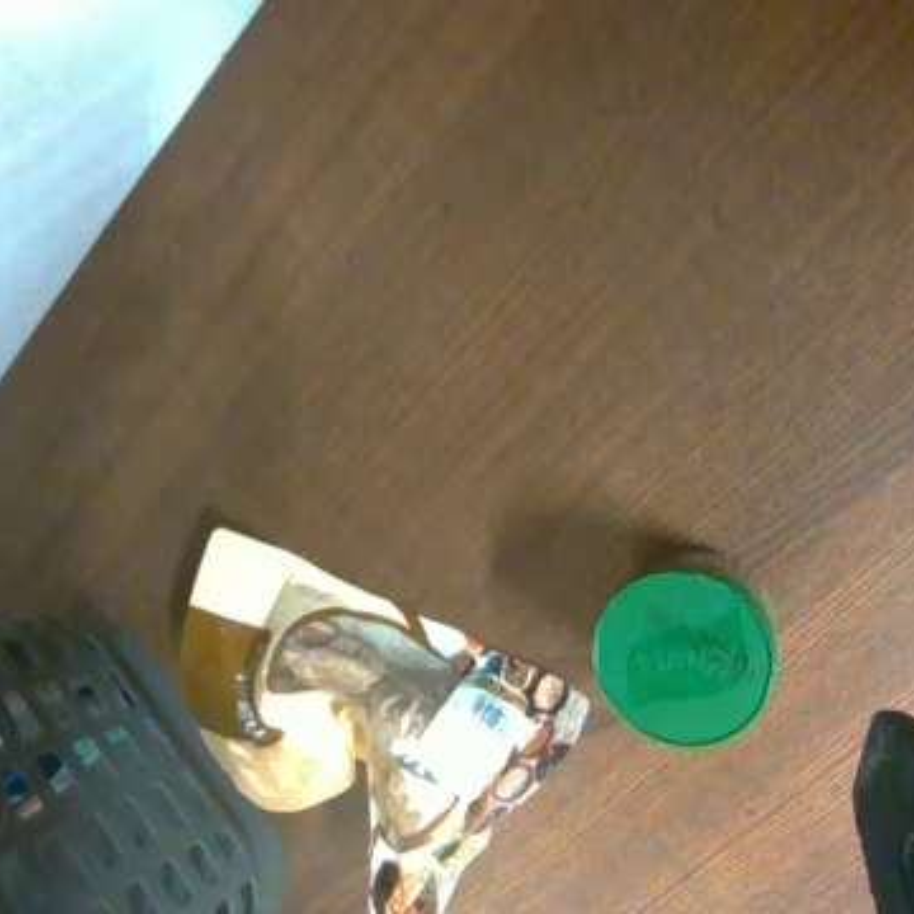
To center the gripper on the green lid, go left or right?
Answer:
right
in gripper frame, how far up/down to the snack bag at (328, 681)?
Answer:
0.206 m down
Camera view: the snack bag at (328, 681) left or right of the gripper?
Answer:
left
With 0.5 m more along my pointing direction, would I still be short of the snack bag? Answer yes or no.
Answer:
no
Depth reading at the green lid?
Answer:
about 0.305 m
